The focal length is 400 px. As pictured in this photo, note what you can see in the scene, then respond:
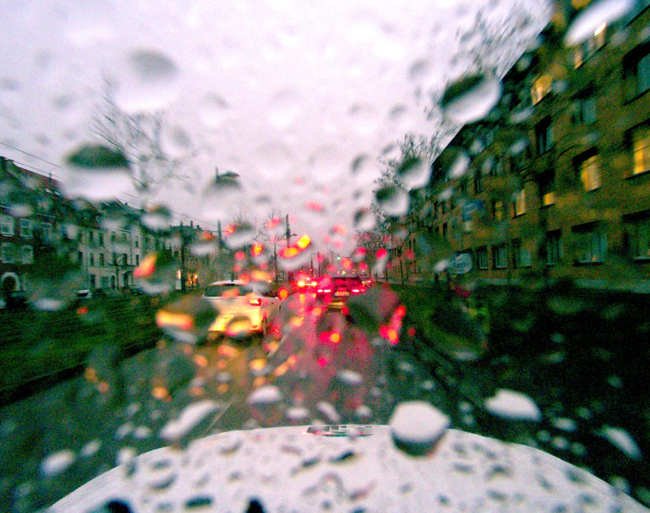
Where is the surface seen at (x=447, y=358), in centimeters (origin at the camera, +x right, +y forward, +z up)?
(210, 666, -172)

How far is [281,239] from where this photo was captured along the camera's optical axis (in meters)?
38.7

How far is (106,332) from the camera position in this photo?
1141 cm

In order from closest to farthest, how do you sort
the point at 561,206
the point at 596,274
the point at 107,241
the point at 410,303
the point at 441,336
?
the point at 441,336 < the point at 410,303 < the point at 596,274 < the point at 561,206 < the point at 107,241

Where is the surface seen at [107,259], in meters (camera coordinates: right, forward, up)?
(-35.30, 65.76, -0.58)

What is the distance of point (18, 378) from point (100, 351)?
2.09 meters

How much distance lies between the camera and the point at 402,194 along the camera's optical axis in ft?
89.2

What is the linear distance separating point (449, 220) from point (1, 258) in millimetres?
53269

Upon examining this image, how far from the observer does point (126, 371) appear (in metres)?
6.71

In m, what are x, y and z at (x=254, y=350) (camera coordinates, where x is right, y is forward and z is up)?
(-1.60, 9.01, -2.11)

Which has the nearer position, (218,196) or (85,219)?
(218,196)

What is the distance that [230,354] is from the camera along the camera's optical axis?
8.88m

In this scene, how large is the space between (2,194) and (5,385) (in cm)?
5338

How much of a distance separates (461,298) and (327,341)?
5.31 meters

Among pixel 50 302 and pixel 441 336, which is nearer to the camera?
pixel 441 336

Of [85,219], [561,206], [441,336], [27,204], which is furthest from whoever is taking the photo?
[27,204]

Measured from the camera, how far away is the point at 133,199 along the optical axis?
12.1 m

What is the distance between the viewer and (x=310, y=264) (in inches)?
514

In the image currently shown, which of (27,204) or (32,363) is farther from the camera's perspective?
(27,204)

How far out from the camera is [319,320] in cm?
1294

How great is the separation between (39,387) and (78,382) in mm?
533

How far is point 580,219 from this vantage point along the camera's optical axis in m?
20.2

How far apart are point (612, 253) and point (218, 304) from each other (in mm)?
17940
